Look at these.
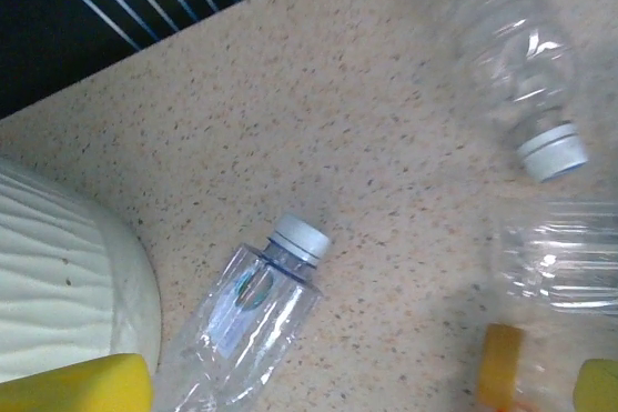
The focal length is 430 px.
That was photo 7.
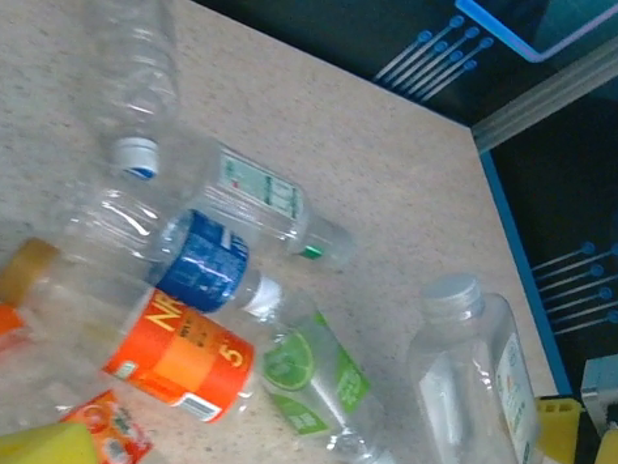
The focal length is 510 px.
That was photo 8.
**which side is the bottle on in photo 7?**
right

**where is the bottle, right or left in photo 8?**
right

